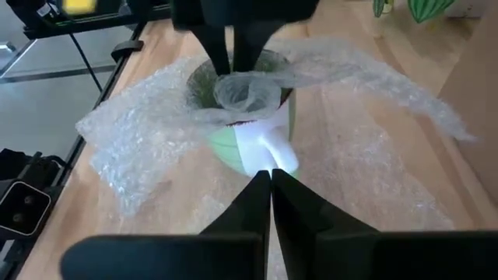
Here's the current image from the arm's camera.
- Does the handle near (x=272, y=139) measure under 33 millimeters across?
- Yes
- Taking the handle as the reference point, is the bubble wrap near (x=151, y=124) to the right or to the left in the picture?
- Left
